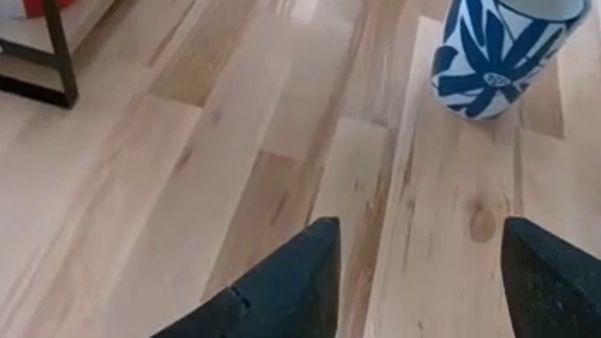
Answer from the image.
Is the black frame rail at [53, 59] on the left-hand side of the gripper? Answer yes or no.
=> Yes.
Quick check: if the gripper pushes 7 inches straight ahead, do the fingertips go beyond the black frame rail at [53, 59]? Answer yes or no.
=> No.
